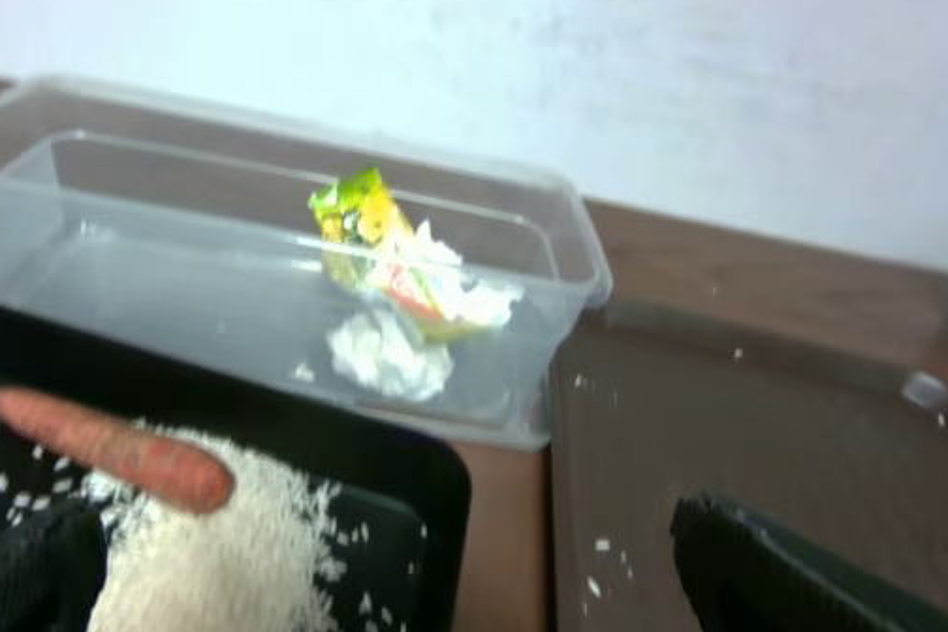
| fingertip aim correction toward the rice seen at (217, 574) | 6.6 centimetres to the left, then 12.7 centimetres down |
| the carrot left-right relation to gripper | left |
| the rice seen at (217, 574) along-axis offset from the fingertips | 10.0 centimetres |
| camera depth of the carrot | 25.1 centimetres |
